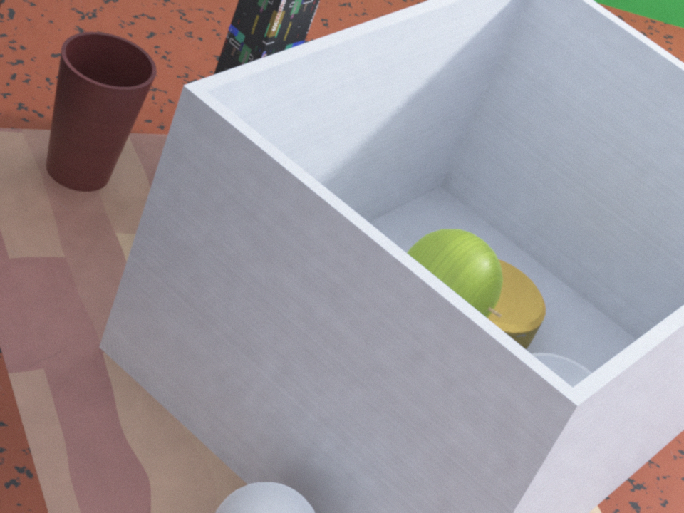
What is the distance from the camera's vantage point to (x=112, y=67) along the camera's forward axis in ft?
3.812

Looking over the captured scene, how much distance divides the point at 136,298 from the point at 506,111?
0.393m

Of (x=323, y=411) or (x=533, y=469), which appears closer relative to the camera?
(x=533, y=469)

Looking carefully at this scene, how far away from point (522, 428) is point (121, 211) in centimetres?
43.7

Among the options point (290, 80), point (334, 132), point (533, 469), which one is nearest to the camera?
point (533, 469)

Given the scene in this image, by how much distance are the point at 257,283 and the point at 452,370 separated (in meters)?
0.142

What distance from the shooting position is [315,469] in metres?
0.955

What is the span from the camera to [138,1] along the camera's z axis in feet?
4.592

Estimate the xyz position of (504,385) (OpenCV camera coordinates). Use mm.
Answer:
(87, 70, 840)

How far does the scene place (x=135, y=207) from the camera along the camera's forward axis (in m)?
1.175

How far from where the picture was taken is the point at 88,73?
1.162m

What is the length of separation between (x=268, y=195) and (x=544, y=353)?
33.5 centimetres

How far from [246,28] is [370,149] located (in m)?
0.129

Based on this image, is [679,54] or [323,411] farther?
[679,54]

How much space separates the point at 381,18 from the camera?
3.474ft

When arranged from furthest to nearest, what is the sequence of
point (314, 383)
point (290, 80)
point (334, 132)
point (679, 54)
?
point (679, 54) → point (334, 132) → point (290, 80) → point (314, 383)

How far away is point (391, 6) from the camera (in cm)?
154.8

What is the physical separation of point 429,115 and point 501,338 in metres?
0.405

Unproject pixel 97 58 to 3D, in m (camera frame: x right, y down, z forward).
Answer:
(-0.181, -0.147, 1.157)

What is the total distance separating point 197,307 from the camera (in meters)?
0.975

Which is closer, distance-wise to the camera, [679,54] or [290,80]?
[290,80]

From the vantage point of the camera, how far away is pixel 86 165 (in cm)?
115.0

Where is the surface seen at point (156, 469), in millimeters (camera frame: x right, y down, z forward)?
(-117, 134, 984)
